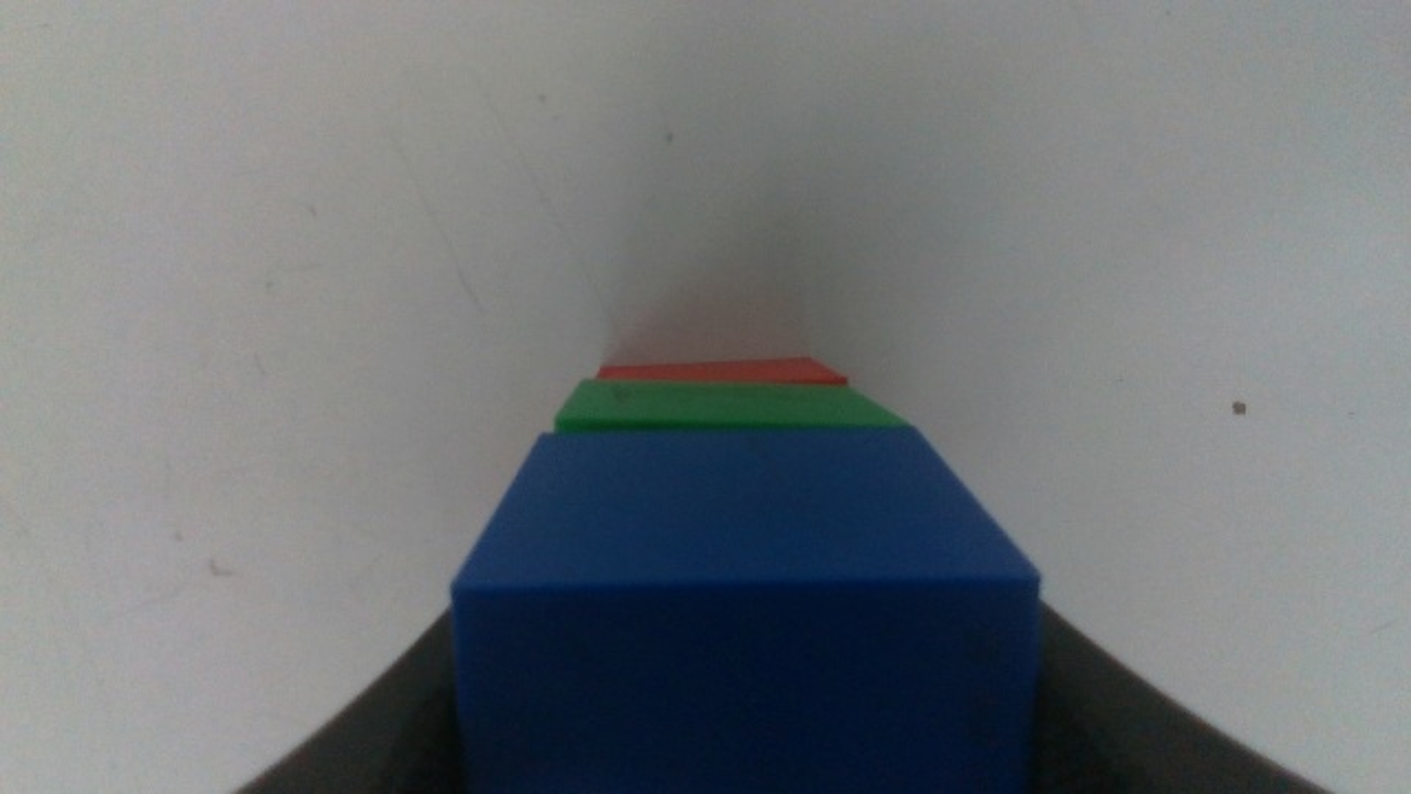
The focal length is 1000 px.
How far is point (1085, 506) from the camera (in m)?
0.245
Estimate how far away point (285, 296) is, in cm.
23.0
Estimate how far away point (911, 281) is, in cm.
23.6
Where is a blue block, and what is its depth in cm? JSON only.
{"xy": [746, 594], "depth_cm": 9.5}
